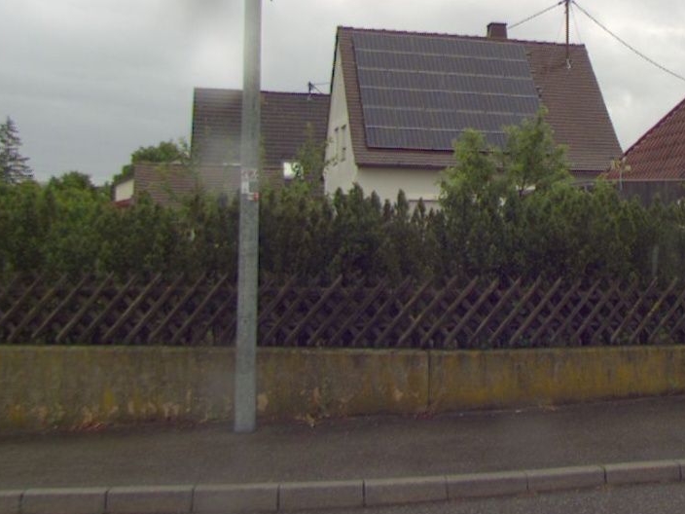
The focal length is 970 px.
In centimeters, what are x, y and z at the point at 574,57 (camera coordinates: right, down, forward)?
(851, -703, 3452)

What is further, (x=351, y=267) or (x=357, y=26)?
(x=357, y=26)

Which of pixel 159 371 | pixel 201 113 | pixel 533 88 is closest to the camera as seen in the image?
pixel 159 371

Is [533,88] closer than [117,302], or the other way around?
[117,302]

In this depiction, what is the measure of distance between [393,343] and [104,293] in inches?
94.8

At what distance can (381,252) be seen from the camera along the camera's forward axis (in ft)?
26.8

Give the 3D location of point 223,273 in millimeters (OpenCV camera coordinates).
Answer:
(-955, 123, 8035)

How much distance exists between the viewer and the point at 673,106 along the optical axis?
73.8ft

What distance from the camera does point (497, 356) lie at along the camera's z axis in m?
7.86

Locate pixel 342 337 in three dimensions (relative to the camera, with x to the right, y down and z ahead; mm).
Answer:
(20, 621, 7933)

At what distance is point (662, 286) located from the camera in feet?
27.1

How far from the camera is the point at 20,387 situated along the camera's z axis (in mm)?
8128

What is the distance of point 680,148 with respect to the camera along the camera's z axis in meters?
21.3

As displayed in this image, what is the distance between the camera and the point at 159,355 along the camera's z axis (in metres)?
8.00

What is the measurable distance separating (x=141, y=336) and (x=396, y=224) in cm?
231

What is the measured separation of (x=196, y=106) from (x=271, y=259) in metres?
45.7

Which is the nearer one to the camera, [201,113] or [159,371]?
[159,371]

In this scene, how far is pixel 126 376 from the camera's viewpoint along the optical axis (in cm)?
800

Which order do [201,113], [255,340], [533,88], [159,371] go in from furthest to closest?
1. [201,113]
2. [533,88]
3. [159,371]
4. [255,340]

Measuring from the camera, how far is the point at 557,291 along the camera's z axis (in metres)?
8.04

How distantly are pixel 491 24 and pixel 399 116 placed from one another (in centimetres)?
622

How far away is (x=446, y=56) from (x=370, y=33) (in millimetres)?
2746

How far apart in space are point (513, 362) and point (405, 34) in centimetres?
2697
